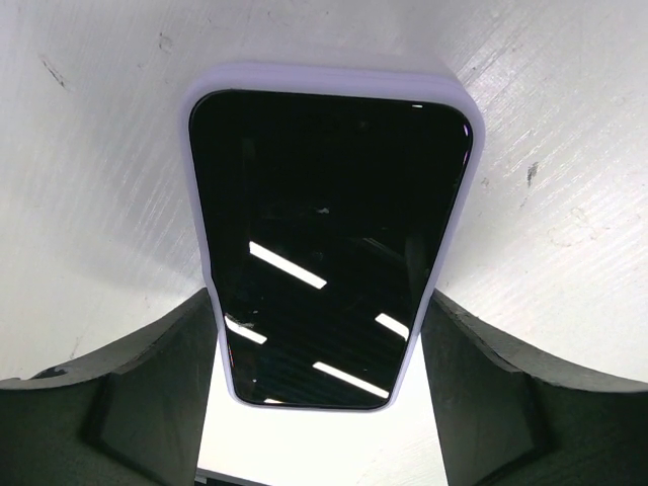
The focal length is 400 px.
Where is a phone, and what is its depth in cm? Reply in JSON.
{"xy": [329, 233], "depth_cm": 11.6}
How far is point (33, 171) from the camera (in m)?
0.11
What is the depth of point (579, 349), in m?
0.17
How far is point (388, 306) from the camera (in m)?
0.14
